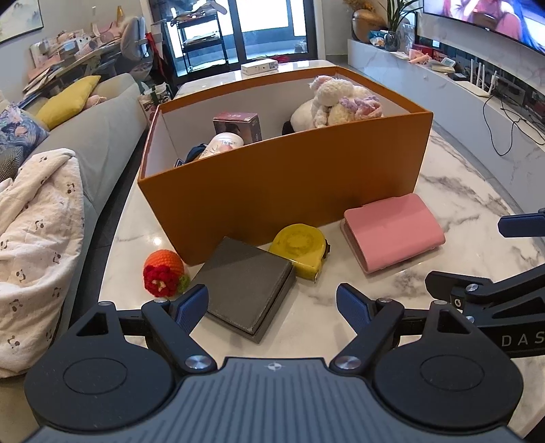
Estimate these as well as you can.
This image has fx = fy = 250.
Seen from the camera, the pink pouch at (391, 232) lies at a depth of 22.6 centimetres.
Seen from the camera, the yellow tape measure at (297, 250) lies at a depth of 22.8 centimetres.
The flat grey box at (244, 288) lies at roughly 19.5 centimetres from the camera.
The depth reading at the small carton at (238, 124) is 28.1 centimetres.
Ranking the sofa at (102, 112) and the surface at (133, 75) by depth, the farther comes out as the surface at (133, 75).
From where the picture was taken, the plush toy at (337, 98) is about 21.1 centimetres away.
